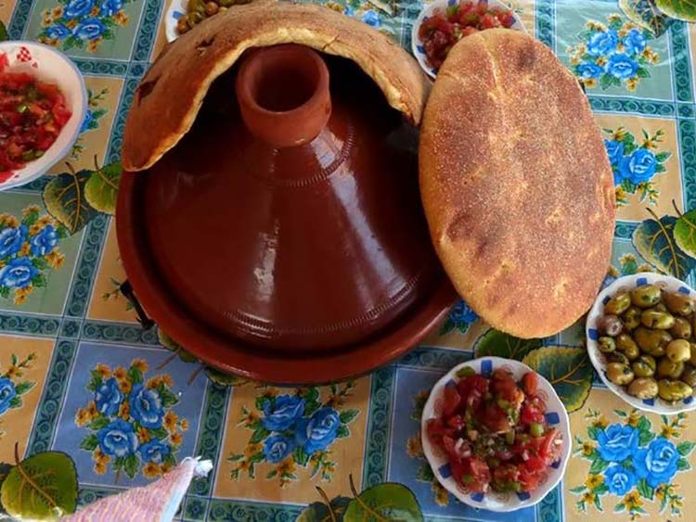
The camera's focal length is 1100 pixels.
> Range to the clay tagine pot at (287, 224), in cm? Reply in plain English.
Approximately 83.3 cm.
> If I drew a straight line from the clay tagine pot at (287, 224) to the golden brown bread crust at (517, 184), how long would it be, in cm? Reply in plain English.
Around 18.2 cm.
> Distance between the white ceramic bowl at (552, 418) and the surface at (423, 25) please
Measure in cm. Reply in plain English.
That's roughly 45.3 cm.
